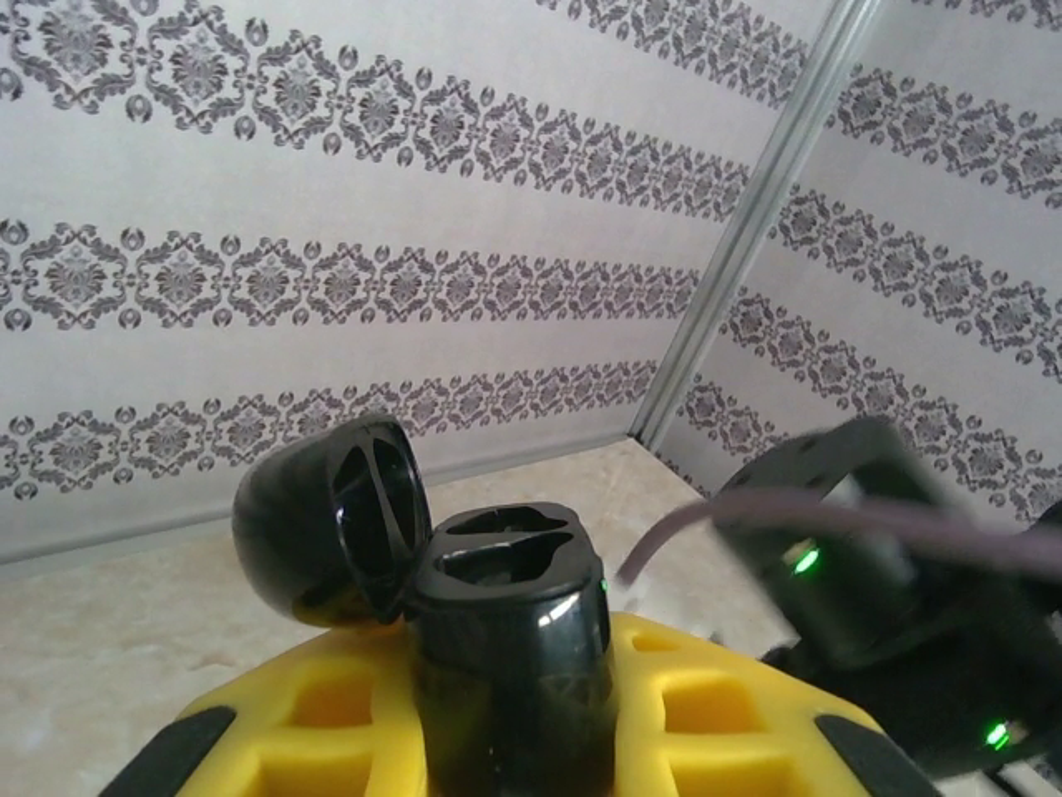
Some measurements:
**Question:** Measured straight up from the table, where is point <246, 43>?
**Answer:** approx. 36.0 cm

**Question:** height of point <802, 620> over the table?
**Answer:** approx. 27.6 cm

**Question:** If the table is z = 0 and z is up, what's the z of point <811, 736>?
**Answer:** approx. 35.9 cm

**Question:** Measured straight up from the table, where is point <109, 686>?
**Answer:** approx. 0.0 cm

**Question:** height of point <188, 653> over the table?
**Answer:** approx. 0.0 cm

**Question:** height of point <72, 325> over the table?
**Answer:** approx. 17.4 cm

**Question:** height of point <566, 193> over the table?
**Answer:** approx. 30.5 cm

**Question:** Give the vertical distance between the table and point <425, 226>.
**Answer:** approx. 26.0 cm

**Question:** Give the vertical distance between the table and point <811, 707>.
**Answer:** approx. 35.8 cm

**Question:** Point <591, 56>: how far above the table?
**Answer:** approx. 42.0 cm

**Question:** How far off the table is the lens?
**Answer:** approx. 40.3 cm

